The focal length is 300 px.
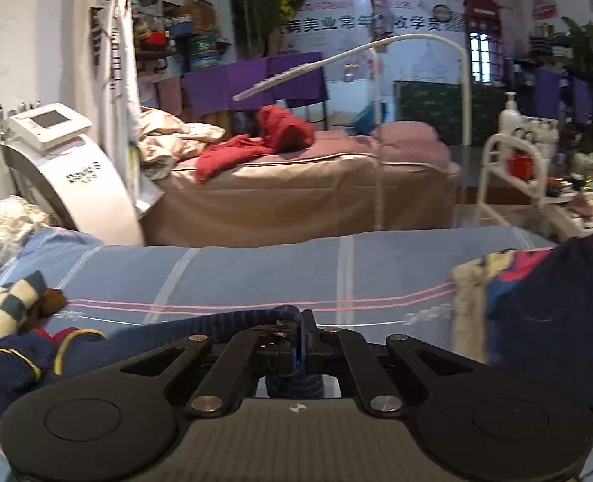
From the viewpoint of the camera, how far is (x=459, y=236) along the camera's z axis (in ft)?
1.451

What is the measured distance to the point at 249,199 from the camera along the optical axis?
1137 mm

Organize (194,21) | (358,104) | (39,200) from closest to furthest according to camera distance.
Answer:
(39,200)
(194,21)
(358,104)

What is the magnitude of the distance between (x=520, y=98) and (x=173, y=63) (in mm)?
3480

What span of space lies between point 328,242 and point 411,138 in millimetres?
755

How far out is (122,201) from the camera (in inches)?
42.00

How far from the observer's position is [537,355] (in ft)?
0.630

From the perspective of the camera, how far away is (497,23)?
2.245m

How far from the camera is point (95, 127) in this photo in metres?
1.048

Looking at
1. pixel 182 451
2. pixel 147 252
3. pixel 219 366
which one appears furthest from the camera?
pixel 147 252

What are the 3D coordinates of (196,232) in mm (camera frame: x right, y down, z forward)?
(-420, -35, 1231)

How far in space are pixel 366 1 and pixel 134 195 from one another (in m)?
3.072

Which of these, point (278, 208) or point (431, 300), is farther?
point (278, 208)

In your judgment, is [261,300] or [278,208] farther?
[278,208]

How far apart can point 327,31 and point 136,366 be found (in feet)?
11.469

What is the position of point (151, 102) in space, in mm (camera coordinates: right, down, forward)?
(-1042, -989, 1853)

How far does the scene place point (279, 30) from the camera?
2516 mm

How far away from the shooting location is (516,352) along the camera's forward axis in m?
0.202

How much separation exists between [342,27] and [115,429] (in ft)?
11.590

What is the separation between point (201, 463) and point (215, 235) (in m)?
1.224

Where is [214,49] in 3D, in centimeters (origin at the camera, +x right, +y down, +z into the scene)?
(-68.2, -157.8, 209.9)

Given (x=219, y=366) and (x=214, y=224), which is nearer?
(x=219, y=366)

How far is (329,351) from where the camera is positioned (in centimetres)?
9.1
